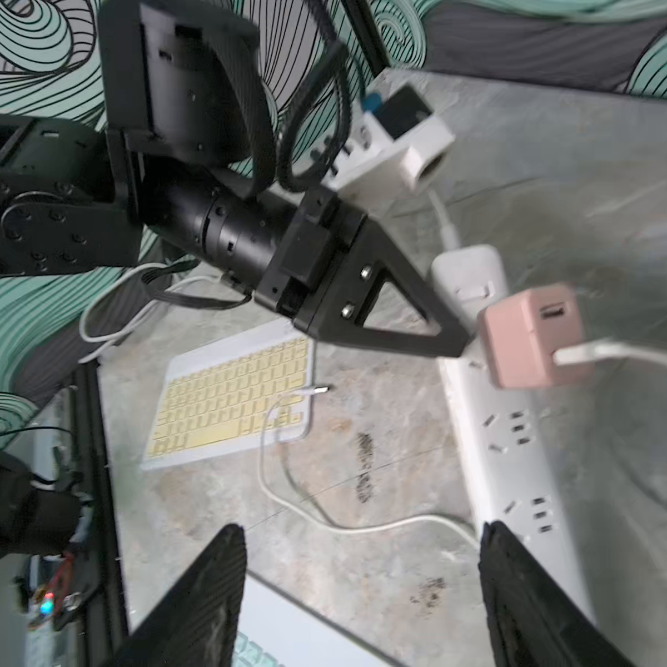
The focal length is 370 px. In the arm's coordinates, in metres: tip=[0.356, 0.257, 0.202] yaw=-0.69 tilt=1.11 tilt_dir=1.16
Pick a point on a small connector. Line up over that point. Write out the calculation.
Small connector: pixel (532, 323)
Spot straight below the gripper: (510, 574)
Gap right in the picture ~ 0.052 m
Gap up in the picture ~ 0.091 m
Picture right, in the arm's axes = (cos(yaw), sin(yaw)) = (cos(-0.69), sin(-0.69)) = (0.771, -0.637)
Picture up, in the arm's axes = (-sin(yaw), cos(yaw)) = (0.637, 0.771)
Move = gap right * picture right + gap up * picture up = 0.052 * (0.771, -0.637) + 0.091 * (0.637, 0.771) = (0.098, 0.037) m
Target = tip + move = (0.356, 0.257) + (0.098, 0.037) = (0.454, 0.294) m
Distance to move = sqrt(0.098**2 + 0.037**2) = 0.105 m
Already lined up (within 0.02 m)? 0.105 >= 0.02, so no
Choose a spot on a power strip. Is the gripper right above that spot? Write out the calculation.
Power strip: pixel (510, 482)
Spot straight below the gripper: (510, 574)
Gap right in the picture ~ 0.021 m
Gap up in the picture ~ 0.037 m
Picture right, in the arm's axes = (cos(yaw), sin(yaw)) = (cos(-0.69), sin(-0.69)) = (0.771, -0.637)
Picture up, in the arm's axes = (-sin(yaw), cos(yaw)) = (0.637, 0.771)
Move = gap right * picture right + gap up * picture up = 0.021 * (0.771, -0.637) + 0.037 * (0.637, 0.771) = (0.040, 0.015) m
Target = tip + move = (0.356, 0.257) + (0.040, 0.015) = (0.396, 0.272) m
Distance to move = sqrt(0.040**2 + 0.015**2) = 0.043 m
Lined up (within 0.02 m)? 0.043 >= 0.02, so no
